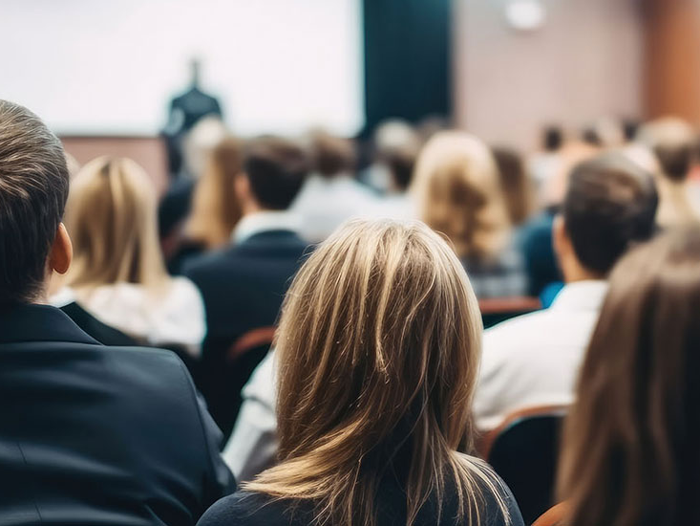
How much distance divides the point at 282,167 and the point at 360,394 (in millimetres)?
2774

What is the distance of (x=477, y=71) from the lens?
11554mm

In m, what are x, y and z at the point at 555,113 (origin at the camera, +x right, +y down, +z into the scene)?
(2.01, -1.47, 11.78)

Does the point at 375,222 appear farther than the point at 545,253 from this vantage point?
No

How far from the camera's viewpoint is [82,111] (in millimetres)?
9851

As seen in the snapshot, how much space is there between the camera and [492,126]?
11.7 m

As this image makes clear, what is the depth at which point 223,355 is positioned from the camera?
3.66 m

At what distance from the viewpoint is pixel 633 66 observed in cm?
1193

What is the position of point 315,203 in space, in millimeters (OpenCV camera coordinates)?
(-154, -273, 5613)

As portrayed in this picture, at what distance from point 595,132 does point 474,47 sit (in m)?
4.17

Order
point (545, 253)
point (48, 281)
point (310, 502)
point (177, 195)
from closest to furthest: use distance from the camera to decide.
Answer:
point (310, 502) → point (48, 281) → point (545, 253) → point (177, 195)

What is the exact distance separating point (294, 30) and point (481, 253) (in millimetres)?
6713

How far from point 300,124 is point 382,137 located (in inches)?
152

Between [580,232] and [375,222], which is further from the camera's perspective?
[580,232]

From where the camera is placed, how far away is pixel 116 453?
1.38 metres

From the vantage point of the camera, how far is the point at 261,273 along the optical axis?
366 centimetres

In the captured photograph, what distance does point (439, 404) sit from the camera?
4.11ft

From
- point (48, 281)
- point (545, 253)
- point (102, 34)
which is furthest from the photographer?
point (102, 34)

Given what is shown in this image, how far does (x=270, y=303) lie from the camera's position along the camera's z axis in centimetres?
365

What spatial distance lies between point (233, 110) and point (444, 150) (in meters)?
6.33

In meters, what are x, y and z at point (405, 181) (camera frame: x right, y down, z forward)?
(0.26, -0.38, 5.61)

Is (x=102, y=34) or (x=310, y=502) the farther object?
(x=102, y=34)

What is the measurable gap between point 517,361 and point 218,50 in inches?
325
